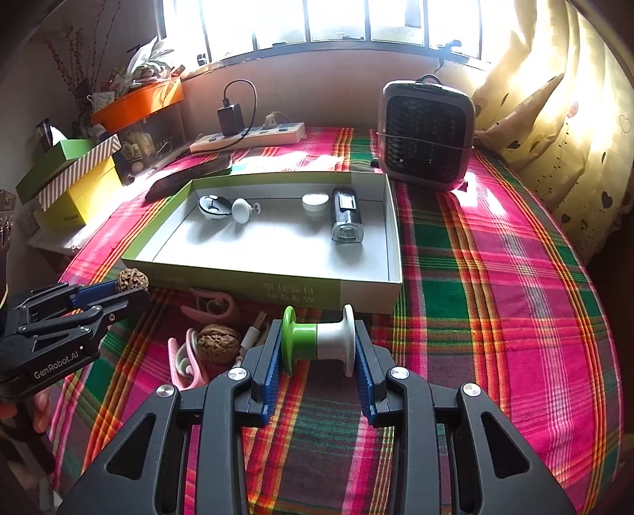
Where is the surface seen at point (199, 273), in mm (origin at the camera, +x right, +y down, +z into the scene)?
(-84, 5, 162)

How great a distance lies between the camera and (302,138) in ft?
1.43

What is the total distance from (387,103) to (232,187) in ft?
0.69

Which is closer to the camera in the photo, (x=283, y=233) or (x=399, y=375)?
(x=399, y=375)

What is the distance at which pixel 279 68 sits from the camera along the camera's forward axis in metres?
0.44

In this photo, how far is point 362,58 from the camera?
1.292 ft

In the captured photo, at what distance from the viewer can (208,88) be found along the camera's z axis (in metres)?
0.49

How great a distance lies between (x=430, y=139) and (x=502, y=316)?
0.20 metres

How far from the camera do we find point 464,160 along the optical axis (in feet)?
0.74

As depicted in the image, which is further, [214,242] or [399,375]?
[214,242]

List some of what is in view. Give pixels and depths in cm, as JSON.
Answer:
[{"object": "green-and-white spool", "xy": [317, 339], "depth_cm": 9.8}]

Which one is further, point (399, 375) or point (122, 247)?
point (122, 247)

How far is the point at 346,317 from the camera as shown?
10.1cm

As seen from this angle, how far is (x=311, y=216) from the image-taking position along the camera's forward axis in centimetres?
24.6

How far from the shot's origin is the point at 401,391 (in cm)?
6.9

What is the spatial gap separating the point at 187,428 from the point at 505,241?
11.87 inches

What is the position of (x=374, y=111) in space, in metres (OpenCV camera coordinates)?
(0.140, -0.363, 0.480)

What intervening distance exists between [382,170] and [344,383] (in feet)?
0.86
